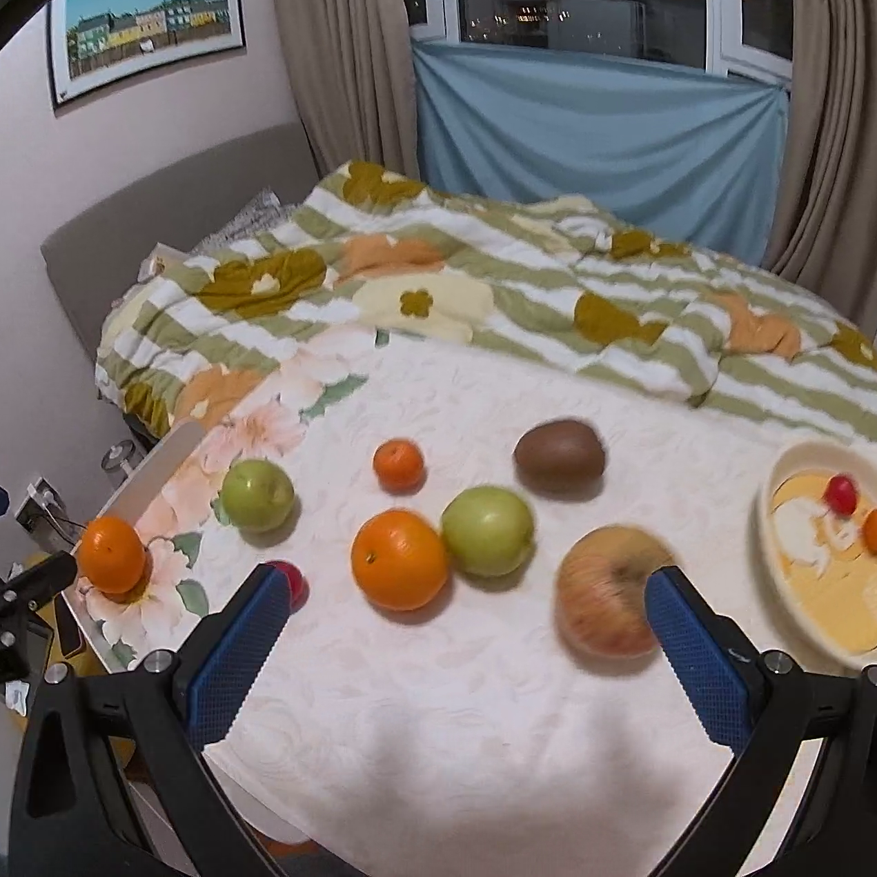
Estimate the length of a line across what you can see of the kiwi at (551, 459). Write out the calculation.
Actual size: about 6.3 cm
Edges: (513, 459), (606, 459)
Apparent size = 606 - 513 = 93 px
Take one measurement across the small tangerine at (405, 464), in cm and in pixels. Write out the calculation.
Actual size: about 3.6 cm
Edges: (374, 472), (424, 461)
Apparent size = sqrt((424 - 374)^2 + (472 - 461)^2) = 51 px
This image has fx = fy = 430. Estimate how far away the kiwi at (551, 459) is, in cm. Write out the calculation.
Distance = focal length * actual size / apparent size = 430 * 6.3 / 93 = 29.1 cm
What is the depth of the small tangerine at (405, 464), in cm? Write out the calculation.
Distance = focal length * actual size / apparent size = 430 * 3.6 / 51 = 30.4 cm
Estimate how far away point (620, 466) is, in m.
0.301
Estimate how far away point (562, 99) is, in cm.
102.6
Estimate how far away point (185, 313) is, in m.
0.782
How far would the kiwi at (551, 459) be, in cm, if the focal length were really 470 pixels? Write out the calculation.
Distance = focal length * actual size / apparent size = 470 * 6.3 / 93 = 31.8 cm
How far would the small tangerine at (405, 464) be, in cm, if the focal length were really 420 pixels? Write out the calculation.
Distance = focal length * actual size / apparent size = 420 * 3.6 / 51 = 29.6 cm
